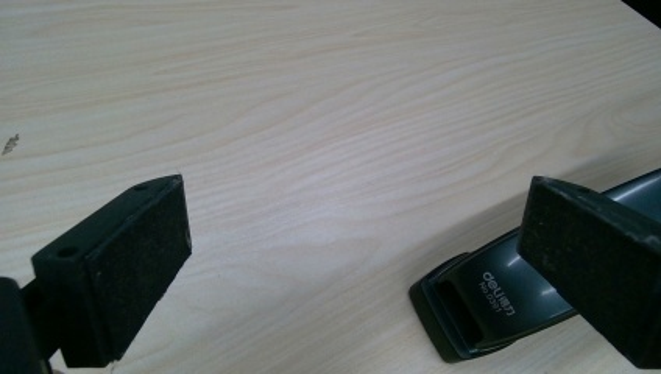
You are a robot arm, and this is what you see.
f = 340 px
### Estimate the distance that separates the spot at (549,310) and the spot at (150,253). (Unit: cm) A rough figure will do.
Best guess: 17 cm.

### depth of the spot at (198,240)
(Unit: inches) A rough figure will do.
Looks like 8 in.

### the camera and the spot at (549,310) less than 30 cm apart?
Yes

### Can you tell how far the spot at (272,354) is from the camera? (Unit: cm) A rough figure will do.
Roughly 17 cm from the viewpoint.

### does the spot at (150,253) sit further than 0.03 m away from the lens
Yes

